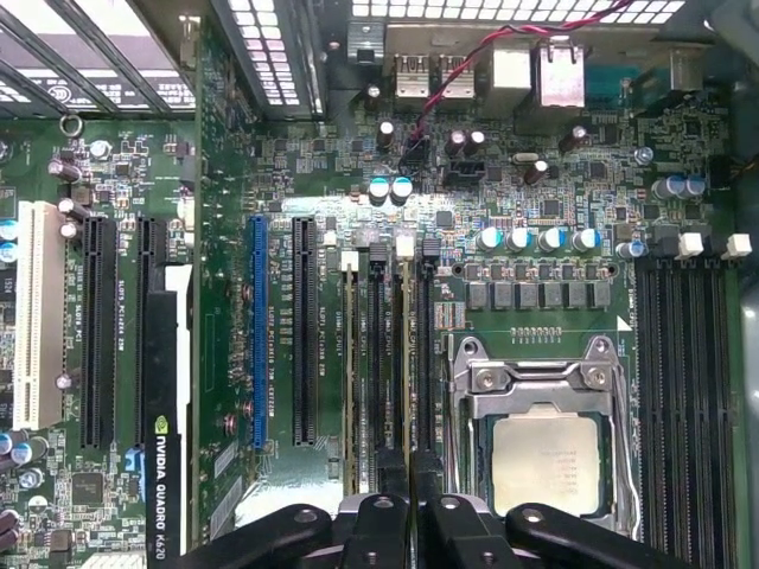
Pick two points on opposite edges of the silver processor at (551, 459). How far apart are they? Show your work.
Real span ~ 4.5 cm
Edges: (491, 459), (600, 459)
Apparent span = 600 - 491 = 109 px
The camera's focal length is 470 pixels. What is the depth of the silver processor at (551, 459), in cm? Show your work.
Distance = focal length * real span / apparent span = 470 * 4.5 / 109 = 19.4 cm
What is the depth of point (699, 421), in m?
0.194
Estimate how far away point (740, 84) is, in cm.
20.1
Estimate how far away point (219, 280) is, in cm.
13.8
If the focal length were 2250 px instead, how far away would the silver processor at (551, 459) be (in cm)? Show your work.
Distance = focal length * real span / apparent span = 2250 * 4.5 / 109 = 92.9 cm
